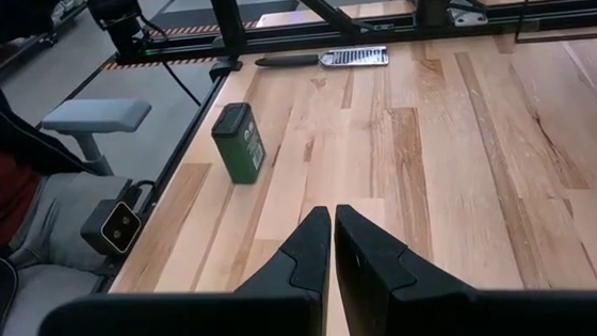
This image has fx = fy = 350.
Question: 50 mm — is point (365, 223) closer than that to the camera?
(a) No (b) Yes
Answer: (a) No

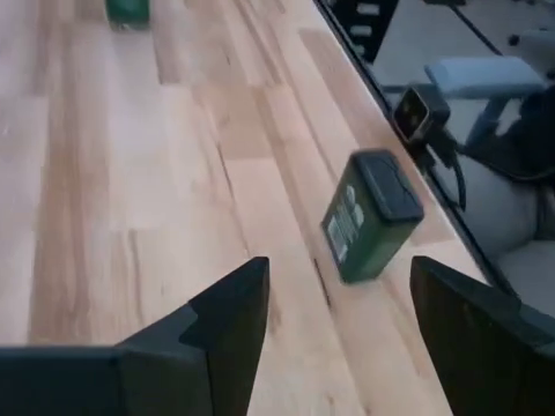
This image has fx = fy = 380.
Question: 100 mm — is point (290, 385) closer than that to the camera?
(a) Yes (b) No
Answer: (b) No

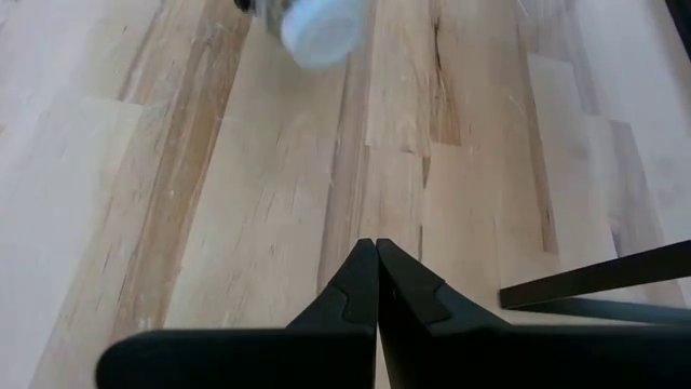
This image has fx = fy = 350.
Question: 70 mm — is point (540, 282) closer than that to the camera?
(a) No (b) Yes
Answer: (a) No

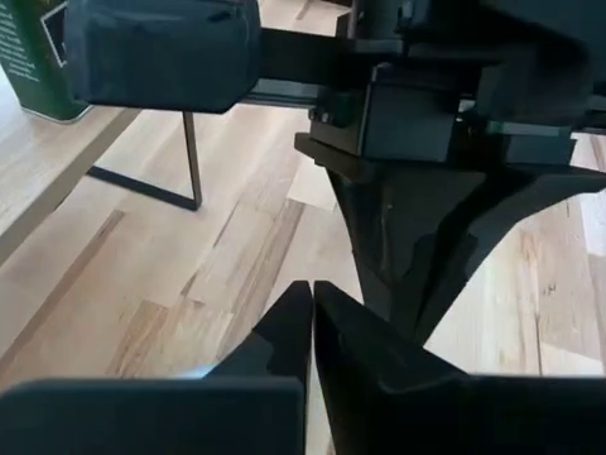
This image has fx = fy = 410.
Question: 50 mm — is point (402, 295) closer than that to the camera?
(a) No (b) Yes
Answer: (a) No

